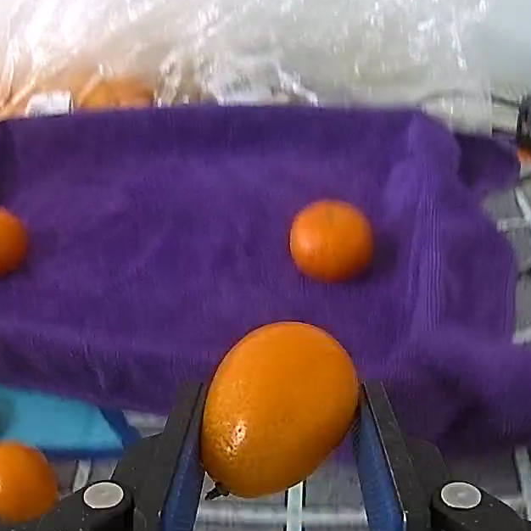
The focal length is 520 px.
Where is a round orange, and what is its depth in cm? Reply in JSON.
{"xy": [282, 392], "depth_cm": 10.2}
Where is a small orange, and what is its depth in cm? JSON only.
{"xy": [330, 235], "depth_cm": 23.9}
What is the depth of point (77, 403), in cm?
21.3
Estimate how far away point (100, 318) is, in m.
0.245
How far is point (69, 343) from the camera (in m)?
0.193
